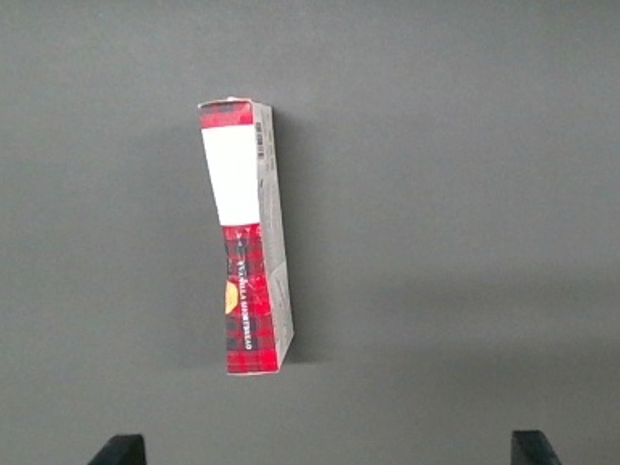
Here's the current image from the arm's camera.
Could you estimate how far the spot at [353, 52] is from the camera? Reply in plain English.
It's 50.7cm away.

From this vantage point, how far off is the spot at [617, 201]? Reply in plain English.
Close to 50.6cm.

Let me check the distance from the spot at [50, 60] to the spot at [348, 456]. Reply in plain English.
It comes to 42.8cm.

